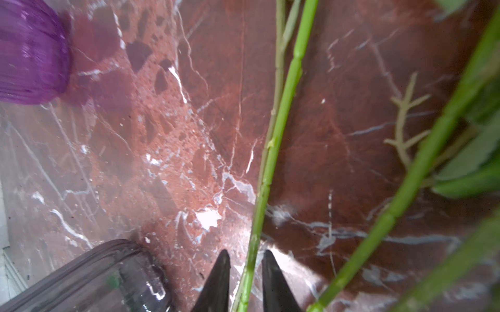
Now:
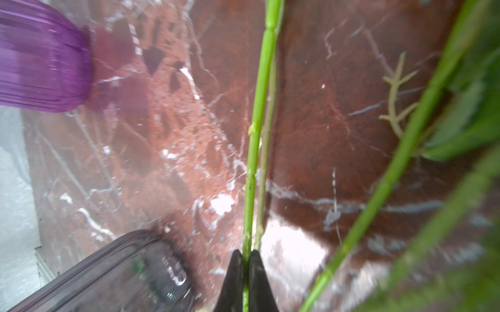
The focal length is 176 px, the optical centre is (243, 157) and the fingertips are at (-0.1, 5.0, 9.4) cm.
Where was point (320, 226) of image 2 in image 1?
[312, 250]
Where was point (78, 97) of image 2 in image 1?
[53, 89]
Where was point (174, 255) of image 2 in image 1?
[155, 269]
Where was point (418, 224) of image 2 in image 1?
[417, 258]
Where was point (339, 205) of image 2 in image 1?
[334, 230]
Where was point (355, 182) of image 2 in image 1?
[352, 208]
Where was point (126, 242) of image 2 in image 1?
[105, 252]
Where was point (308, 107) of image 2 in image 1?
[306, 122]
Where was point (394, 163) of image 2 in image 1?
[399, 194]
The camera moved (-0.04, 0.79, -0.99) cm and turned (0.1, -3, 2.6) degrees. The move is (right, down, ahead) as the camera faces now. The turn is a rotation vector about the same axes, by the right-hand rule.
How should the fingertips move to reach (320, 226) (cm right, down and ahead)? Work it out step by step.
Match in image 1: (312, 250)
Lens distortion: small
Corrected for the turn = (312, 250) rotated by (-0.1, 3, -2.6) degrees = (327, 249)
Disparity in y = 249 - 226 = 23 px
Pixels from centre = 249 - 157 = 92 px
Depth = (focal length × move down - pixels from centre × move ahead) / disparity = (176 × 0.79 - 92 × (-0.99)) / 23 = (139.04 - (-91.08)) / 23 = 230.12 / 23 = 10.0 cm
Right of the camera ≈ 4.4 cm
Down from the camera ≈ 3.7 cm
Offset = (right, down, depth) - fingertips = (4.4, 3.7, 10.0) - (-0.1, 5.0, 9.4) = (4.5, -1.3, 0.6) cm
Between the fingers? maybe
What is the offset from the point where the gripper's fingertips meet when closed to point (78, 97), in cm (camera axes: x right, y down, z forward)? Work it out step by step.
Match in image 1: (53, 89)
Lens distortion: small
Corrected for the turn = (53, 89) rotated by (-0.1, 3, -2.6) degrees = (69, 101)
Disparity in x = 69 - 78 = -9 px, too small to triangulate
Depth by eye ≈ 21.0 cm
Right of the camera ≈ -19.7 cm
Down from the camera ≈ -6.8 cm
Offset = (right, down, depth) - fingertips = (-19.7, -6.8, 21.0) - (-0.1, 5.0, 9.4) = (-19.6, -11.8, 11.6) cm
Between the fingers? no
